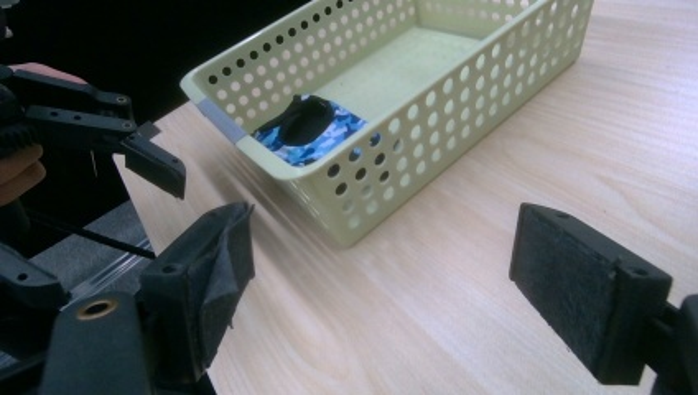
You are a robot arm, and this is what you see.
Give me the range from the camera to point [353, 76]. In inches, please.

15.4in or so.

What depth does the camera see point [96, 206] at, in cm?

I'd say 120.9cm.

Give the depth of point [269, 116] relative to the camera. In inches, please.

About 14.7in from the camera.

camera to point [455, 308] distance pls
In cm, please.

Approximately 19.9cm.

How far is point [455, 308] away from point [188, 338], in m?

It comes to 0.164m.

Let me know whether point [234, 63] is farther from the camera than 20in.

No

